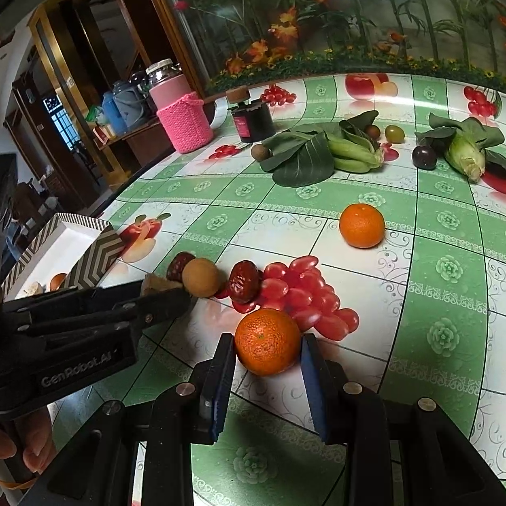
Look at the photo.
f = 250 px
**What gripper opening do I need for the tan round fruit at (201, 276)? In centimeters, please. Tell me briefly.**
Probably around 2.4 cm.

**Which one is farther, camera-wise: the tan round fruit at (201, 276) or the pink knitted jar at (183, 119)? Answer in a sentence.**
The pink knitted jar, it's more distant.

